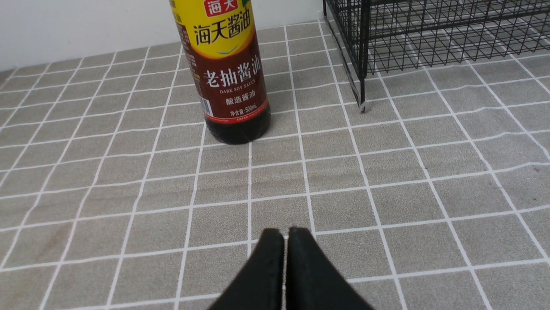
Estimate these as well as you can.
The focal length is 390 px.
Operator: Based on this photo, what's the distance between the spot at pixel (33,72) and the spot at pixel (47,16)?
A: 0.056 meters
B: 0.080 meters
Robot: B
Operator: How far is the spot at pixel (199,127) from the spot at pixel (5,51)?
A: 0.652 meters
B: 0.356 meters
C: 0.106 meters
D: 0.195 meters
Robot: B
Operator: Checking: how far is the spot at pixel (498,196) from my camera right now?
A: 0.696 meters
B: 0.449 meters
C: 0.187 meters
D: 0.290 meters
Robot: D
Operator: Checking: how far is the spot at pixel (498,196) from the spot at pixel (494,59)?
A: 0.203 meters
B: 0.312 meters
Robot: A
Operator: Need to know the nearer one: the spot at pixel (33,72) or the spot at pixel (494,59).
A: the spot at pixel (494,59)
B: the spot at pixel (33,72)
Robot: A
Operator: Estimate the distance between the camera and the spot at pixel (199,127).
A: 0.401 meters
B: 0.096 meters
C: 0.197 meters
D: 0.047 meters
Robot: A
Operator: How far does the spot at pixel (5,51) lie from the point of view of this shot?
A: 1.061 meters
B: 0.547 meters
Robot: B
